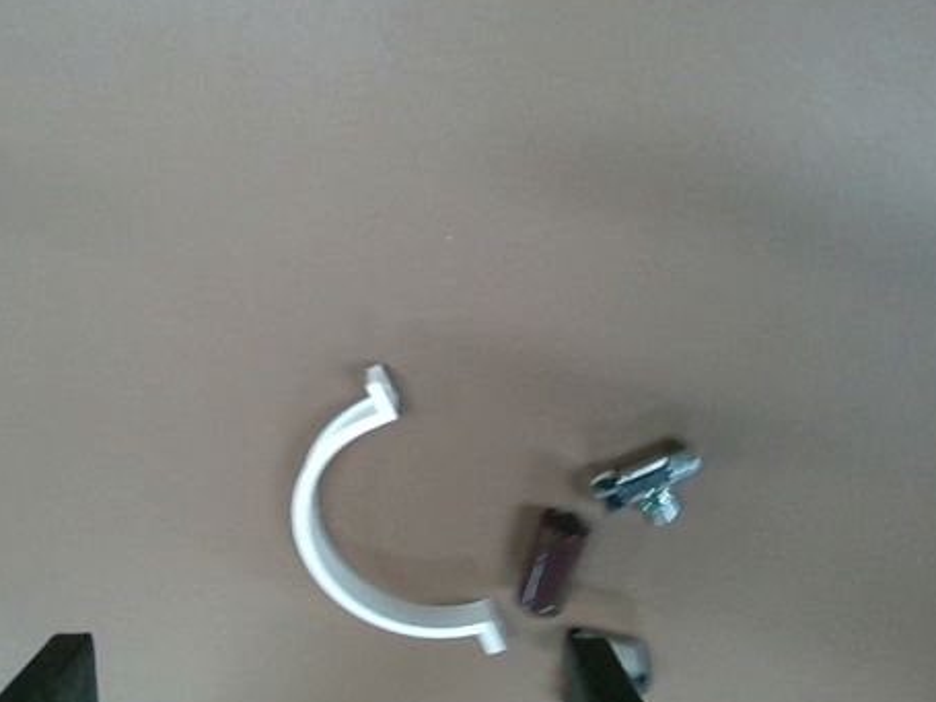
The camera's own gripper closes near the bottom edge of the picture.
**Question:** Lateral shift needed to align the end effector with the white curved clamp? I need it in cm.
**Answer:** 2.2 cm right

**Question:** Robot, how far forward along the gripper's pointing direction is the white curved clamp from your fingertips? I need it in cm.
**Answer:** 32.8 cm

